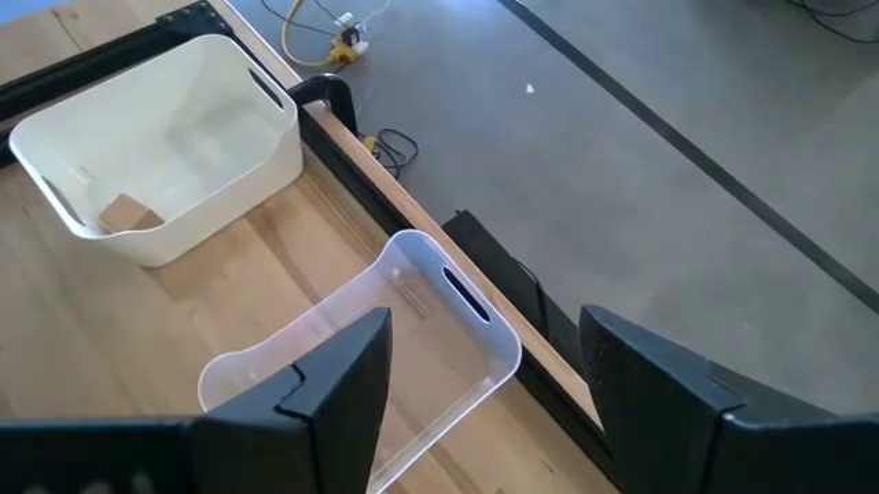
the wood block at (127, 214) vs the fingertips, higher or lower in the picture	higher
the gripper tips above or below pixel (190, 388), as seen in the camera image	above
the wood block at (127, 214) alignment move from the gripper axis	left by 0.29m, then down by 0.05m
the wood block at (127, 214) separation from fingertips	0.40m
